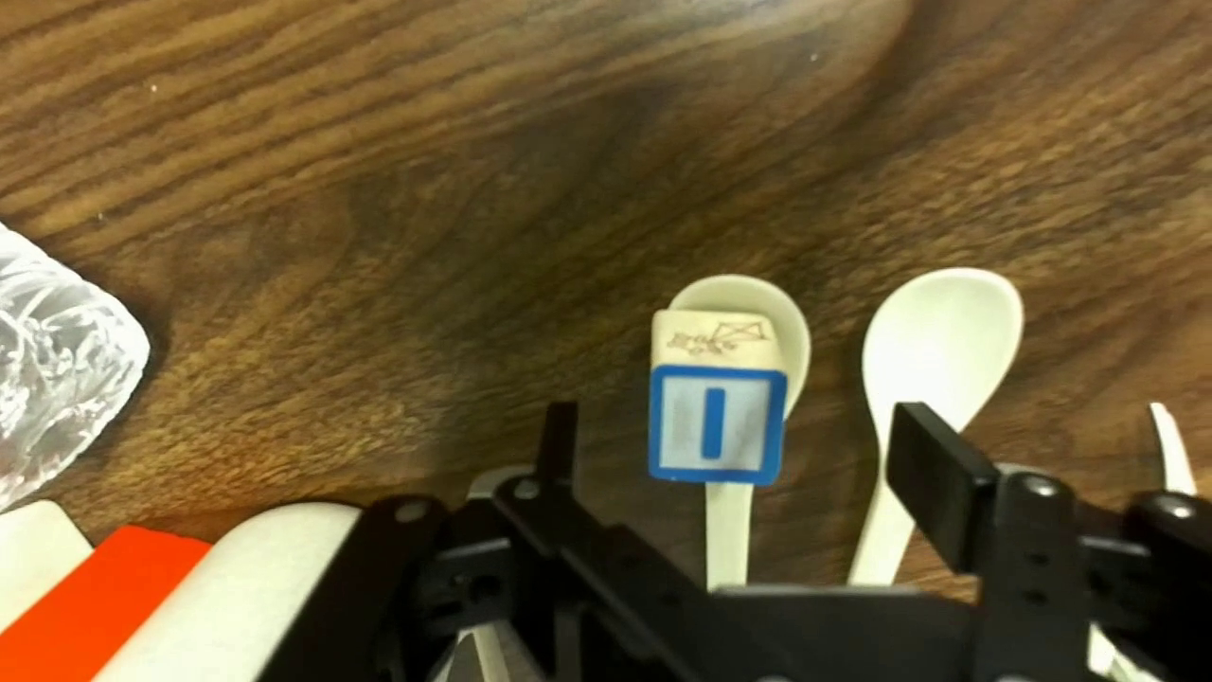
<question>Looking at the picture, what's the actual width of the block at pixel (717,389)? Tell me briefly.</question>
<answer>The block at pixel (717,389) is roughly 1.1 inches across.</answer>
